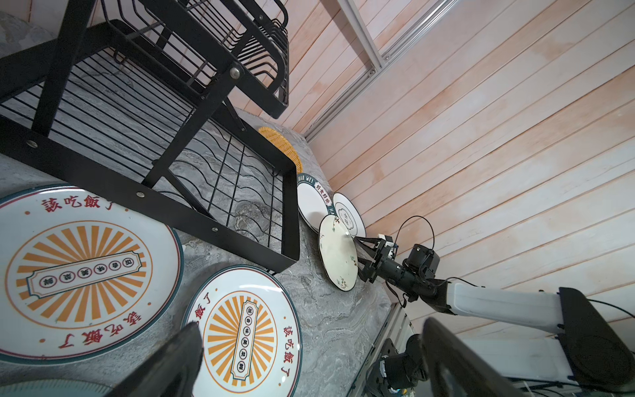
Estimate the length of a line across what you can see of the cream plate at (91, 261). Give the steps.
Actual span ~ 17.0 cm
Opposite edges: (91, 193), (91, 356)
Span in the image = 356 - 193 = 163 px
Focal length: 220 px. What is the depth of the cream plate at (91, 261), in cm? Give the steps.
Depth = focal length * actual span / span in the image = 220 * 17.0 / 163 = 22.9 cm
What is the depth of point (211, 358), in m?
0.289
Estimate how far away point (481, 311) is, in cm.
44.9
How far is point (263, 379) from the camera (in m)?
0.323
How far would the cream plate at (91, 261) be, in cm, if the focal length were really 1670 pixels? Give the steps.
Depth = focal length * actual span / span in the image = 1670 * 17.0 / 163 = 174.2 cm
